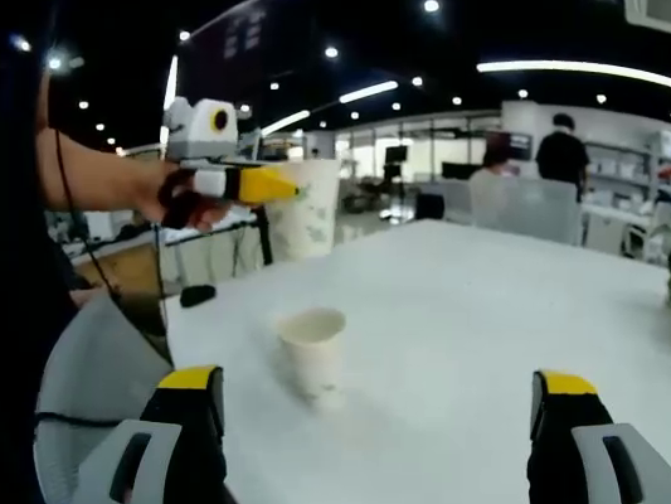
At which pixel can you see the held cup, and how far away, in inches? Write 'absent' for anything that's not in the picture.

(311, 207), 8.3 inches

